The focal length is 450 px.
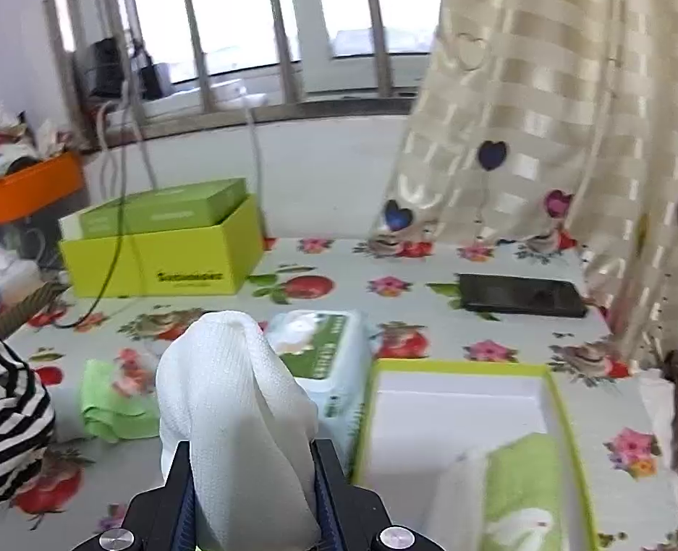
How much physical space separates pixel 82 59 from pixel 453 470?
0.881 m

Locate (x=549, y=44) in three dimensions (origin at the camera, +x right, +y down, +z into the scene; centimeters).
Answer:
(26.5, -28.2, 44.4)

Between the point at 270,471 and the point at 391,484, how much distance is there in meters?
0.227

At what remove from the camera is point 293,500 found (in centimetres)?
9.1

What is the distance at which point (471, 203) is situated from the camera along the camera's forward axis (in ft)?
1.979

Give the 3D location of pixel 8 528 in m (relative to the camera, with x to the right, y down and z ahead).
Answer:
(-0.252, 0.194, 0.233)

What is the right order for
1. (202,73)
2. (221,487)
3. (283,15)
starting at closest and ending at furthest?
(221,487), (283,15), (202,73)

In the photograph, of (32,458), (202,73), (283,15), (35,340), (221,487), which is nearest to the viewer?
(221,487)

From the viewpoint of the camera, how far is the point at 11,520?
24.0 centimetres

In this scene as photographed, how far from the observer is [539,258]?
1.967 ft

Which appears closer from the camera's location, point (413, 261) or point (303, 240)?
point (413, 261)

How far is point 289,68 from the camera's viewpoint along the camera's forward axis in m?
0.619

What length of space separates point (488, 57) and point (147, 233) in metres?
0.494

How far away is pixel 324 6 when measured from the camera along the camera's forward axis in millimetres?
639

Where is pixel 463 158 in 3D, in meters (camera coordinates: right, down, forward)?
(0.168, -0.155, 0.561)

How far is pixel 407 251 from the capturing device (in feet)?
2.159

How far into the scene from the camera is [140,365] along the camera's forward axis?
0.370 meters

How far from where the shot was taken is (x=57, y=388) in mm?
379

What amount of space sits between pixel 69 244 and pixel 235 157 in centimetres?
29.2

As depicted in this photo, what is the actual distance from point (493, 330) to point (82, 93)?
80.0cm

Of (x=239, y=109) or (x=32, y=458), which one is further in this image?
(x=239, y=109)

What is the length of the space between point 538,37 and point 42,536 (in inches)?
27.45
